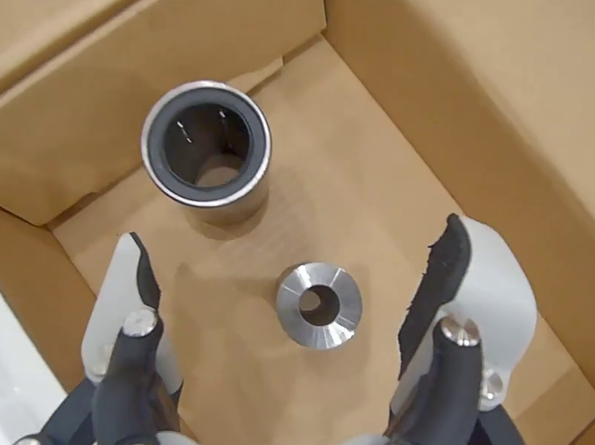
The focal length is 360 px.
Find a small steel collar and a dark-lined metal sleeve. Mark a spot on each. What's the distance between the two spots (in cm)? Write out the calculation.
Small steel collar: pixel (318, 308), depth ≈ 16.3 cm
Dark-lined metal sleeve: pixel (207, 147), depth ≈ 18.1 cm
Offset across the image ≈ 9.5 cm
Depth offset = 18.1 - 16.3 = 1.8 cm
Straight-line distance = √(offset across the image² + depth offset²) = √(9.5² + 1.8²) = 9.7 cm
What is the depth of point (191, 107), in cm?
14.3
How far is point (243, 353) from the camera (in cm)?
20.2
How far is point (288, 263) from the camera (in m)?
0.207
